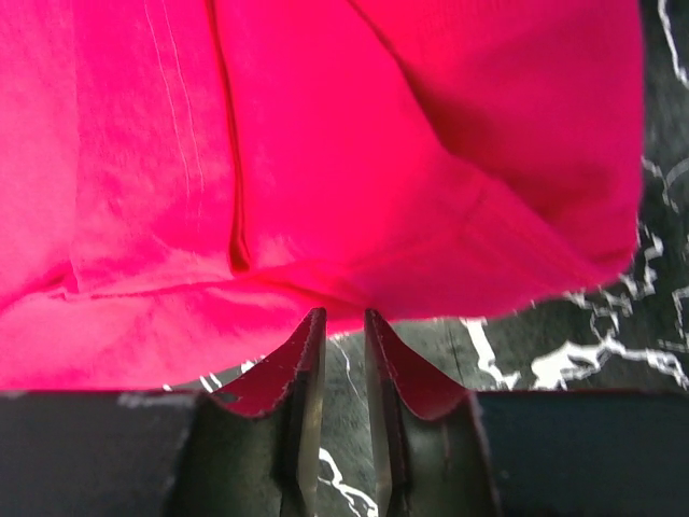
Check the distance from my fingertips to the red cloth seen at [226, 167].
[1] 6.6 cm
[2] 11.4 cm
1
